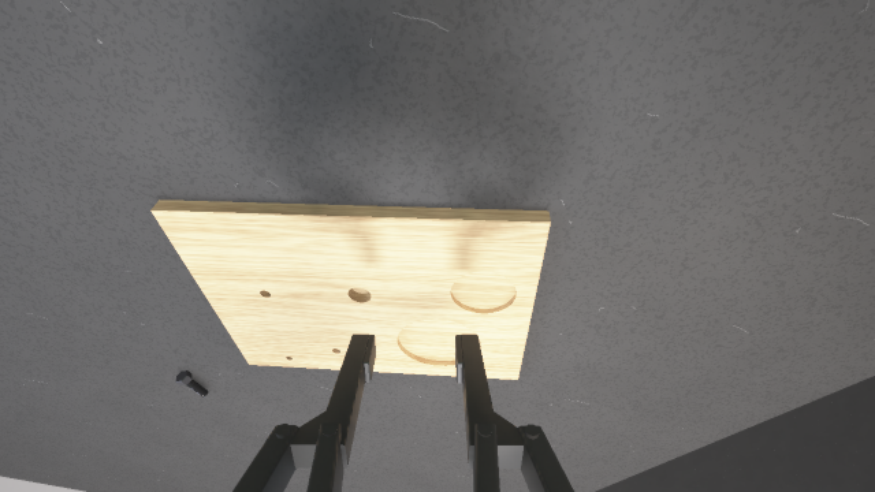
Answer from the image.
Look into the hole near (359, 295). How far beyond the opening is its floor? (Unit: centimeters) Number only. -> 0.6
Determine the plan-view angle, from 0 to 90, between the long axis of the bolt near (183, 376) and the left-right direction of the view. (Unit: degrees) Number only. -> 74
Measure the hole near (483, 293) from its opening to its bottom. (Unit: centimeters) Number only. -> 0.3
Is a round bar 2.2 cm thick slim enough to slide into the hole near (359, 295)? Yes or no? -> no
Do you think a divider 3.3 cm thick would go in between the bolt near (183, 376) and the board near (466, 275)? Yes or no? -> yes
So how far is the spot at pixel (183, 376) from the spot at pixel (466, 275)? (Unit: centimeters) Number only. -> 24.3
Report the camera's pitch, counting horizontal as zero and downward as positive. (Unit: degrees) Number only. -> 45
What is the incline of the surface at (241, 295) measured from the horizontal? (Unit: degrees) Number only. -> 0
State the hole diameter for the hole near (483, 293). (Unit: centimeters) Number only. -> 3.4
